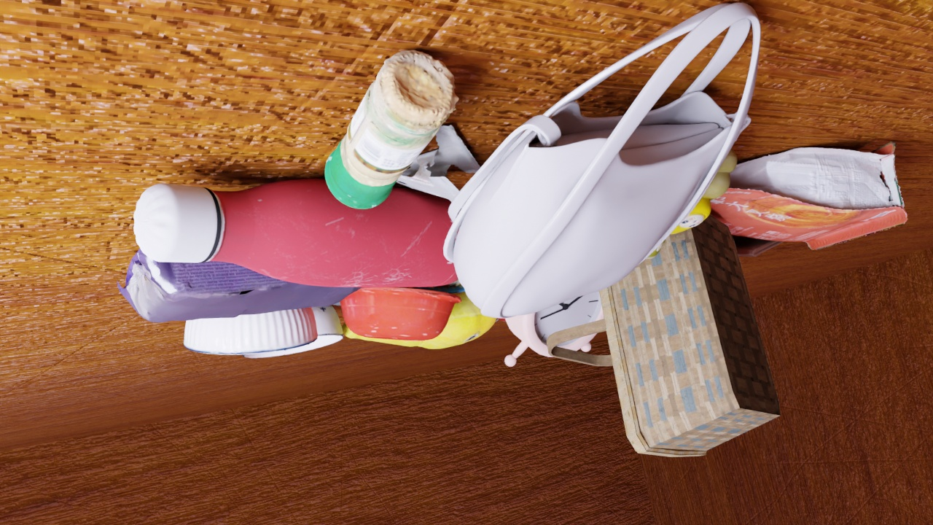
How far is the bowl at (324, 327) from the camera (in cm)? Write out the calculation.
Opposite edges: (244, 355), (341, 323)
Real size across the view ≈ 11.7 cm
Apparent size = √((341 − 244)² + (355 − 323)²) = 102 px
Focal length ≈ 670 px
Distance = focal length × real size / apparent size = 670 × 11.7 / 102 = 76.9 cm
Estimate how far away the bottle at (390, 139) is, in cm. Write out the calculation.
Opposite edges: (435, 59), (347, 206)
Real size across the view ≈ 9.1 cm
Apparent size = √((435 − 347)² + (206 − 59)²) = 171 px
Distance = focal length × real size / apparent size = 670 × 9.1 / 171 = 35.7 cm
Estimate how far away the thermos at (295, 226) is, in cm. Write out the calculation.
Opposite edges: (134, 224), (445, 238)
Real size across the view ≈ 20.7 cm
Apparent size = √((445 − 134)² + (238 − 224)²) = 311 px
Distance = focal length × real size / apparent size = 670 × 20.7 / 311 = 44.6 cm
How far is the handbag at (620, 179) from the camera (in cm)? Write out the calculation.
Opposite edges: (442, 255), (759, 40)
Real size across the view ≈ 23.8 cm
Apparent size = √((759 − 442)² + (255 − 40)²) = 383 px
Distance = focal length × real size / apparent size = 670 × 23.8 / 383 = 41.6 cm
